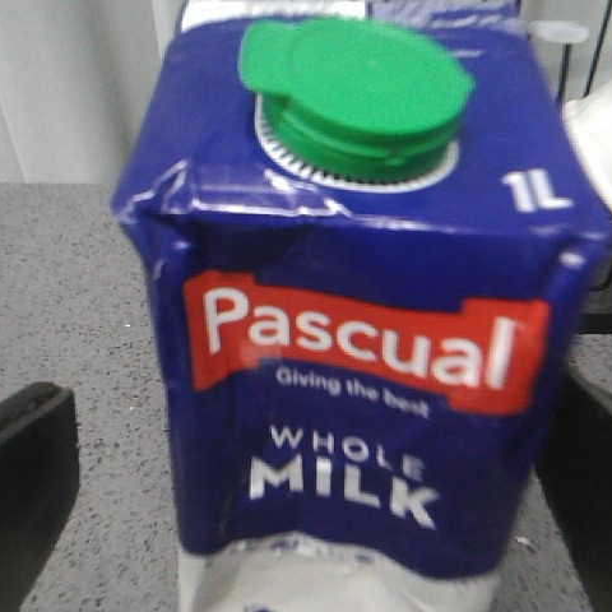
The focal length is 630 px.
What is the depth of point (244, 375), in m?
0.106
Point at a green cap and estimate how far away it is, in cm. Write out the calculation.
Pixel: (367, 96)
Endpoints: (239, 68), (460, 123)
Span in the image = sqrt((460 - 239)**2 + (123 - 68)**2) = 228 px
Actual span ~ 3.3 cm
Distance = focal length * actual span / span in the image = 630 * 3.3 / 228 = 9.1 cm
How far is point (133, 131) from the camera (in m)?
0.497
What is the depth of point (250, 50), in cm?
9.5
